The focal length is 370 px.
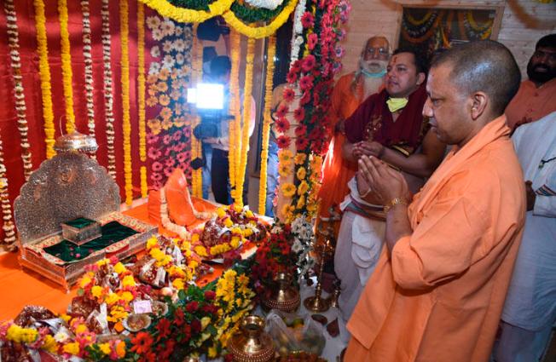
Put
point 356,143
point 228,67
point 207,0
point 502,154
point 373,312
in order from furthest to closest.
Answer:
1. point 228,67
2. point 356,143
3. point 207,0
4. point 373,312
5. point 502,154

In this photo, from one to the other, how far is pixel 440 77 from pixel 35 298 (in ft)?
9.51

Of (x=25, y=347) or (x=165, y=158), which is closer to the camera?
(x=25, y=347)

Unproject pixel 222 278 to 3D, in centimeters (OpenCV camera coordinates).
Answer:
(-41, 71, 272)

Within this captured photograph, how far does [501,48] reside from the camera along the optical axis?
1.42 m

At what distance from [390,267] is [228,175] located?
3.23m

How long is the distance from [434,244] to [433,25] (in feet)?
14.5

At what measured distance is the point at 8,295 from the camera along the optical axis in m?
2.63

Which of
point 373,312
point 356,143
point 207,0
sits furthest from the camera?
point 356,143

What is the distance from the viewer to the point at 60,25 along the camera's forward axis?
10.2 feet

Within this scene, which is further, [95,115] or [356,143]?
[95,115]

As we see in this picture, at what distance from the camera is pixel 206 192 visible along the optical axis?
487 cm

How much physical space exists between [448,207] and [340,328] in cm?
213

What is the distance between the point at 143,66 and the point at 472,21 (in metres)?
4.01

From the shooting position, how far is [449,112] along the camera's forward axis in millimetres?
1490

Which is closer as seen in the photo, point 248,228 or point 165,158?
point 248,228

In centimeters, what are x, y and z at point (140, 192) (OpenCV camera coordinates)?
(-162, 13, 436)

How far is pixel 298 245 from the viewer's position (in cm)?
340

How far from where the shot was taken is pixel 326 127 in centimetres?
401

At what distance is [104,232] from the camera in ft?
10.8

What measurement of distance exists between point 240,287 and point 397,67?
6.84ft

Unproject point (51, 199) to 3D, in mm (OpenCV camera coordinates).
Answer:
(-1881, 156, 3090)

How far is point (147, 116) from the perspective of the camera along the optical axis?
13.9 ft
